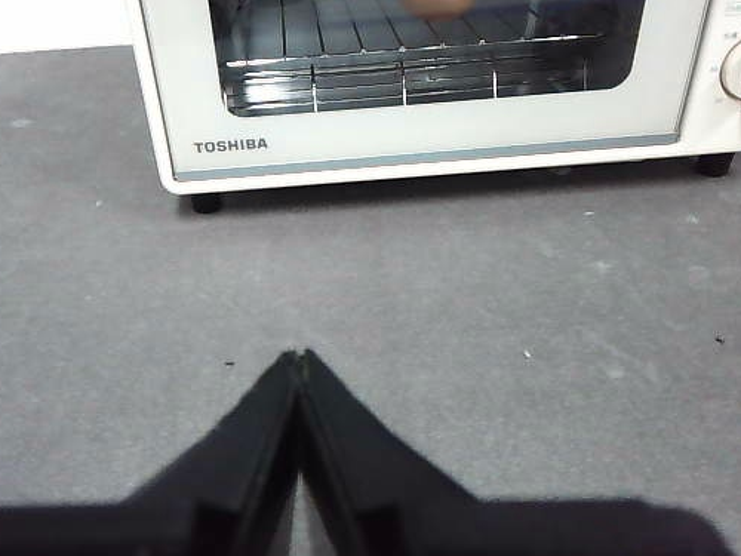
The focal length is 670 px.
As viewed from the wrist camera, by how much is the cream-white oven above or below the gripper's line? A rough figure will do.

3 cm up.

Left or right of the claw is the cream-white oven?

Right.

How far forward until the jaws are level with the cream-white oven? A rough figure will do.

27 cm.

